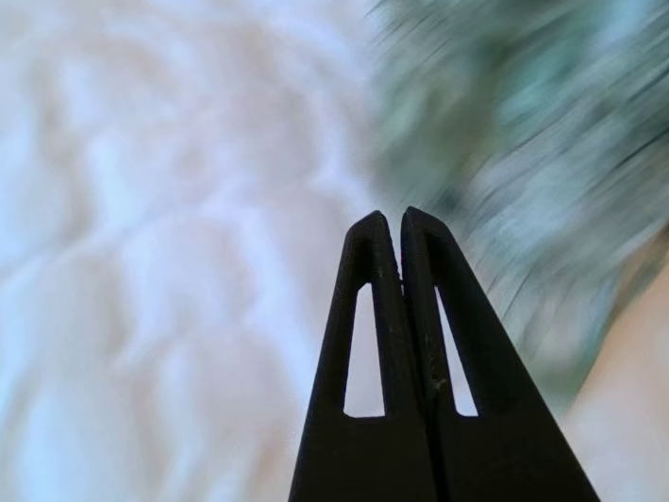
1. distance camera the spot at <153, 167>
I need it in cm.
33.7 centimeters.
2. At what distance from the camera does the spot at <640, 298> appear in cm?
35.6 centimeters.
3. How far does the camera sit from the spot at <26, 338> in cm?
28.9 centimeters.
